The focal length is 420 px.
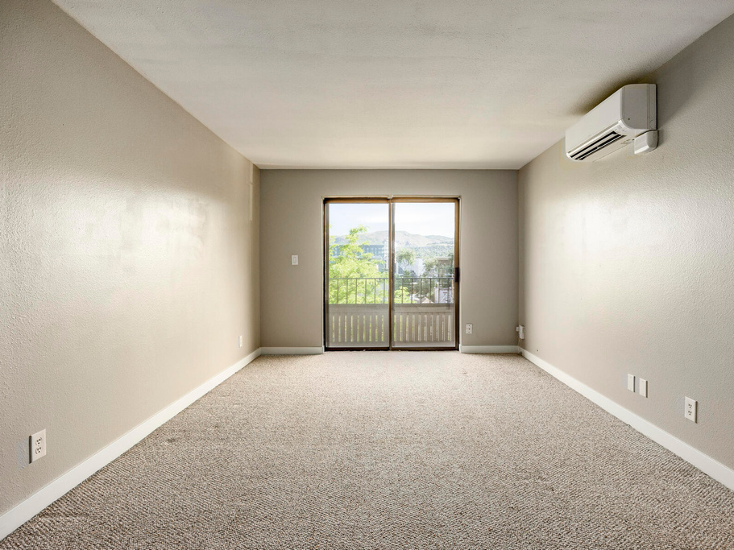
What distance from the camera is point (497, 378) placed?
396cm

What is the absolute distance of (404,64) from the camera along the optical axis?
93.9 inches

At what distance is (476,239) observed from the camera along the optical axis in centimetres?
511

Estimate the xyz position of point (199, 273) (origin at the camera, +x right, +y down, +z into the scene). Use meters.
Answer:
(-1.36, -0.01, 3.44)

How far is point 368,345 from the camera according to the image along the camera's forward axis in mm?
5323

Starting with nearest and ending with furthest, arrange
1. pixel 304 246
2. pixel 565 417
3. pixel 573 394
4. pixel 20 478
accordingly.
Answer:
pixel 20 478, pixel 565 417, pixel 573 394, pixel 304 246

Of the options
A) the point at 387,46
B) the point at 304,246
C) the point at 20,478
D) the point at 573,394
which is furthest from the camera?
the point at 304,246

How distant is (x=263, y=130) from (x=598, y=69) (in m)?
2.54

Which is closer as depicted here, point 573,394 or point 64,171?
point 64,171

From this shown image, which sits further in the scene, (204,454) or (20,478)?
(204,454)

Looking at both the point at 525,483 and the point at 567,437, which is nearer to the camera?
the point at 525,483

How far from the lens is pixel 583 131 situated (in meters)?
2.93

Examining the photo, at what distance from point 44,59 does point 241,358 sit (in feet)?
10.4

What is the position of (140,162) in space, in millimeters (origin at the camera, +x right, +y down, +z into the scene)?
(-1386, -693, 2616)

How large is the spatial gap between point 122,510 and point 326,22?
2.38 metres

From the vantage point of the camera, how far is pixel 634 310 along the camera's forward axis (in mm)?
2685

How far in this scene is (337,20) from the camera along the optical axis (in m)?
1.98

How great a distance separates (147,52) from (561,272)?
3607mm

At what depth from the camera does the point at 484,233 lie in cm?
510

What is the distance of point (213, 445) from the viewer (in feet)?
8.19

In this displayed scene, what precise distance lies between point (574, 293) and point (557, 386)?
33.2 inches

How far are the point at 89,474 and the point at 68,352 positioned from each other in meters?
0.65

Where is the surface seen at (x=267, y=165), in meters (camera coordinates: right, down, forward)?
(-1.16, -1.28, 4.94)
